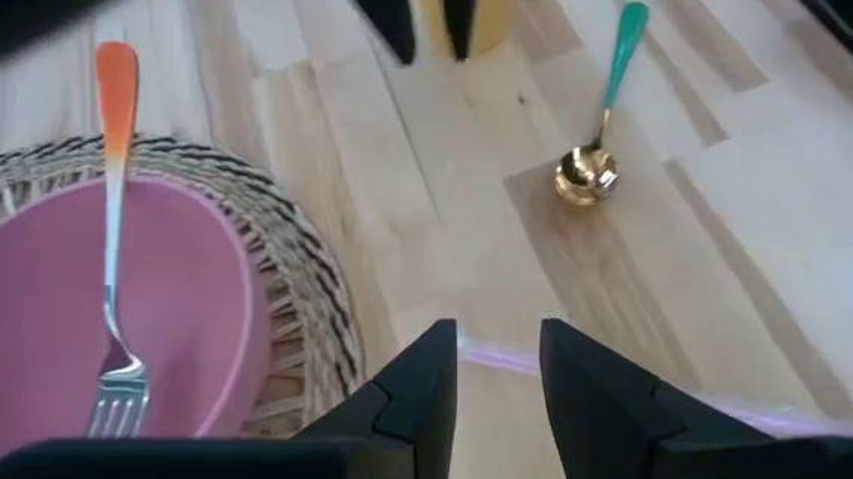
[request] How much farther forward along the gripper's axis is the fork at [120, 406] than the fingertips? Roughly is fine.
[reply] 9 centimetres.
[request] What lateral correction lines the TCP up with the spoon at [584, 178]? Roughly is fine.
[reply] Right by 6 centimetres.
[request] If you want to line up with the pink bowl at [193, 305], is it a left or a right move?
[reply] Left.
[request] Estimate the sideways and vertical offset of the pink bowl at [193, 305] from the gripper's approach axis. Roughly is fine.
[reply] Left by 15 centimetres, then down by 6 centimetres.
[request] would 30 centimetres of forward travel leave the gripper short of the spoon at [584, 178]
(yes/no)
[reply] No.
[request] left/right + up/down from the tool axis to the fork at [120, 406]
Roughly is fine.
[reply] Left by 16 centimetres, then down by 8 centimetres.
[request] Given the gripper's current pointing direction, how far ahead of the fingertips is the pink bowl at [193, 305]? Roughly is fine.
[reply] 14 centimetres.
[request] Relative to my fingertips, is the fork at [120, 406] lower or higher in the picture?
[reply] Lower.
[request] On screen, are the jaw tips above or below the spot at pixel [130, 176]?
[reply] Below.
